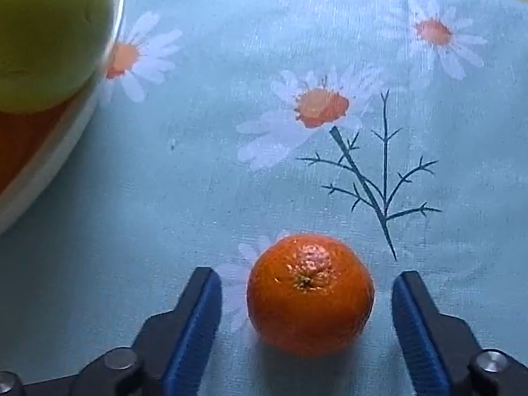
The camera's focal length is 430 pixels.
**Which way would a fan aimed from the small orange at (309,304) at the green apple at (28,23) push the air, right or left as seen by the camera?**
Left.

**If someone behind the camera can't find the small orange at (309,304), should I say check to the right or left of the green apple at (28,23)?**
Right.

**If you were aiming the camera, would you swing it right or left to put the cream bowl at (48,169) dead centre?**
Left.

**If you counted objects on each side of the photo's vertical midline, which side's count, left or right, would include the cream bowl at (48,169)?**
Left.

